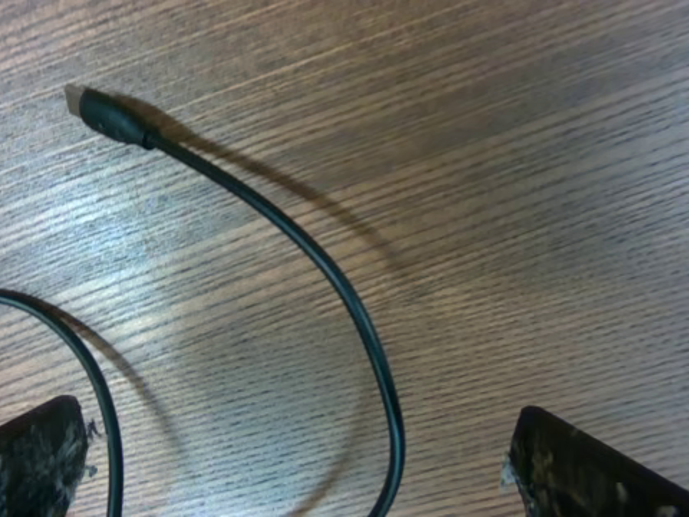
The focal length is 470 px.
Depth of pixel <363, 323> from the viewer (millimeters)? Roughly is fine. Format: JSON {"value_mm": 123}
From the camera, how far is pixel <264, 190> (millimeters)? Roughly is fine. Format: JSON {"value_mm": 125}
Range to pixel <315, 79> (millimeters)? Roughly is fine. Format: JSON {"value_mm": 122}
